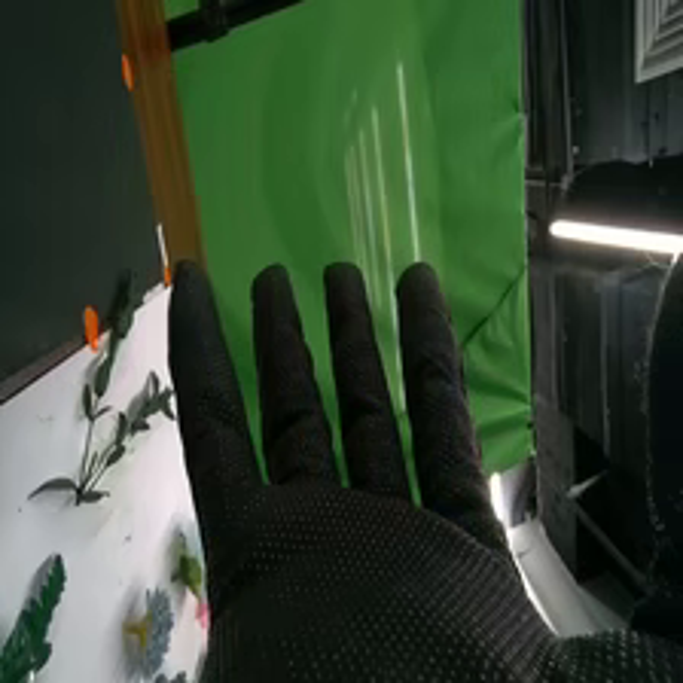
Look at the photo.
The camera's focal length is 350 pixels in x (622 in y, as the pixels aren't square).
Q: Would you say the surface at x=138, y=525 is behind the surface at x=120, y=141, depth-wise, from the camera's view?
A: no
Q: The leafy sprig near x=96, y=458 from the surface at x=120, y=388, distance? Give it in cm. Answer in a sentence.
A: It's about 4.4 centimeters.
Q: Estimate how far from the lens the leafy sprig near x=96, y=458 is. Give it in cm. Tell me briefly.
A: 23.7 centimeters.
